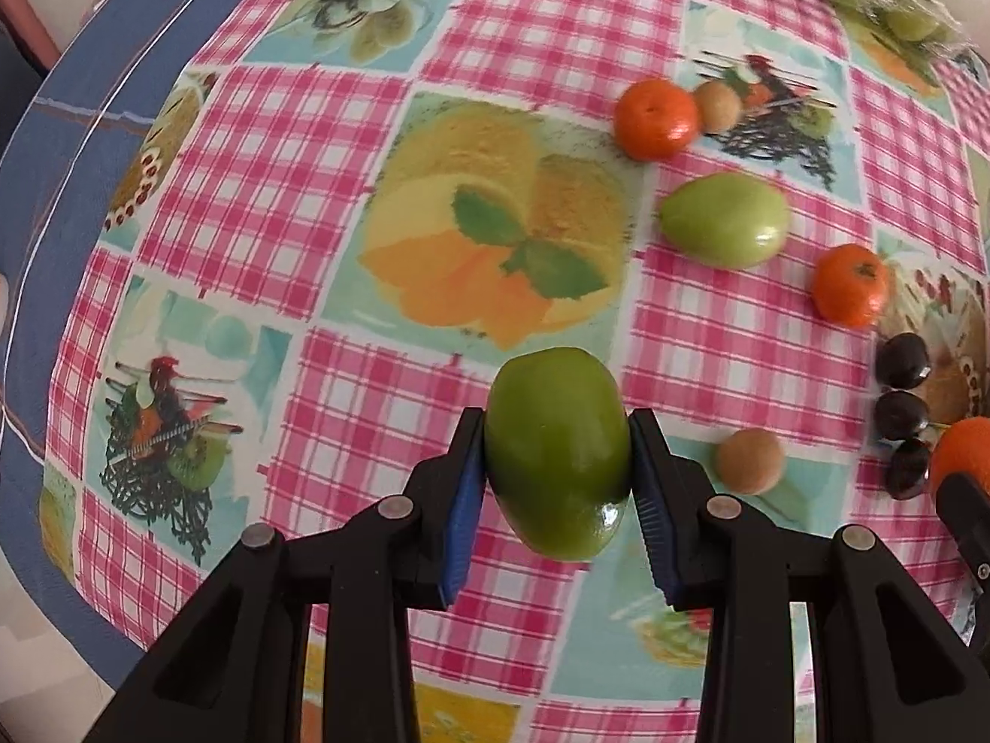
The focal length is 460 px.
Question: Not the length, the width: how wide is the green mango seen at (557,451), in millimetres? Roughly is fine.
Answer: 34 millimeters

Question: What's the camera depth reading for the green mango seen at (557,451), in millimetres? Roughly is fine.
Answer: 96 millimeters

